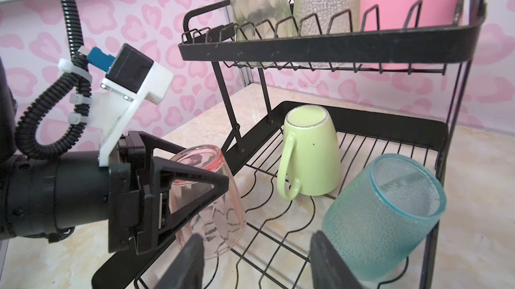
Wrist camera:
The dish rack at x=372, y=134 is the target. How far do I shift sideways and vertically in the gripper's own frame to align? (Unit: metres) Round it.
right by 0.21 m, down by 0.11 m
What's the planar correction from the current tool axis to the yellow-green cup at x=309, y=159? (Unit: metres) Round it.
right by 0.07 m, down by 0.08 m
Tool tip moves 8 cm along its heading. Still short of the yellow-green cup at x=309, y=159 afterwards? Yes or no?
yes
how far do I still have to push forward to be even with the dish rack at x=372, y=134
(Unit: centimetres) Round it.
27 cm
